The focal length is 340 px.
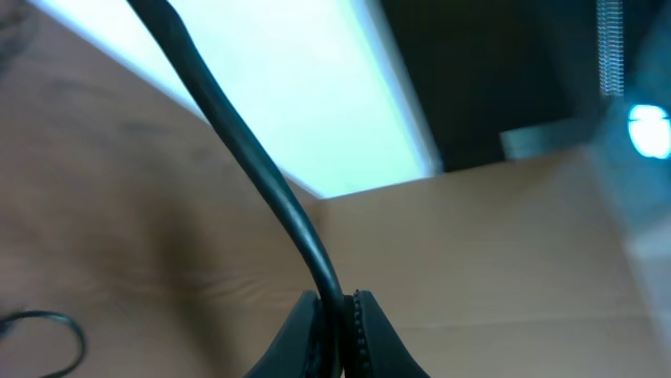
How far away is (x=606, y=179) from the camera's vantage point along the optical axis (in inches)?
32.22

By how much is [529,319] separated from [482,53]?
61.6 centimetres

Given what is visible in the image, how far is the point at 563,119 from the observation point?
2.862ft

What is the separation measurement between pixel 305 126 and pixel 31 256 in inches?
19.75

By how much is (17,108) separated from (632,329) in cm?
112.4

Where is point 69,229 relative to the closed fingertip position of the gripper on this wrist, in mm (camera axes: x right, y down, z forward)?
(-333, 16, 324)

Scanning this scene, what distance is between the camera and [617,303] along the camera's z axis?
0.741 metres

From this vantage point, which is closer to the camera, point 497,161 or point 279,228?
point 279,228

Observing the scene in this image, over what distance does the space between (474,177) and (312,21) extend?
0.660 m

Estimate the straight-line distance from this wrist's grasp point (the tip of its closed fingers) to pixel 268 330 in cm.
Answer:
72.8

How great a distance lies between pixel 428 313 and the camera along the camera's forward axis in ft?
2.949

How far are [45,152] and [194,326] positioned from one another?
1.106 feet

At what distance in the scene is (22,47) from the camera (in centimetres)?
40.8

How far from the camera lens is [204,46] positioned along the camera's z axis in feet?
1.698

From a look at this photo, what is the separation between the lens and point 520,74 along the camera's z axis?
67.7 cm

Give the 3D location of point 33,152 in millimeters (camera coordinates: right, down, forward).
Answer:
(-361, -43, 398)

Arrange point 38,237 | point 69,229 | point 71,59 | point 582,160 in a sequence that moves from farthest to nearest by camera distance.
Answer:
point 582,160, point 71,59, point 69,229, point 38,237

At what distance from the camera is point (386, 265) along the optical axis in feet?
3.236

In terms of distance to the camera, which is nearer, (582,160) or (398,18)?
(398,18)

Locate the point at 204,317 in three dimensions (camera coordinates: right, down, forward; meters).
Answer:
(-0.232, 0.224, 0.592)

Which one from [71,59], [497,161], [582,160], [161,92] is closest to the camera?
[71,59]

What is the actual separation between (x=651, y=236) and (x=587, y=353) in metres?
0.295

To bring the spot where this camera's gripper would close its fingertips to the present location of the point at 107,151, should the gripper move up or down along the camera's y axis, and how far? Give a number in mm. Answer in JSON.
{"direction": "up", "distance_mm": 88}

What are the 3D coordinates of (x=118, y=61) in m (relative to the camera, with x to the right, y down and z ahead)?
(-0.341, -0.199, 0.524)

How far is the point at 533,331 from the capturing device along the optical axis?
792 millimetres

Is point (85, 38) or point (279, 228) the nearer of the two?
point (85, 38)

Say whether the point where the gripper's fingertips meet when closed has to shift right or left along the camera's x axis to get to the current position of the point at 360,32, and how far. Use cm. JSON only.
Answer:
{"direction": "right", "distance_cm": 3.4}
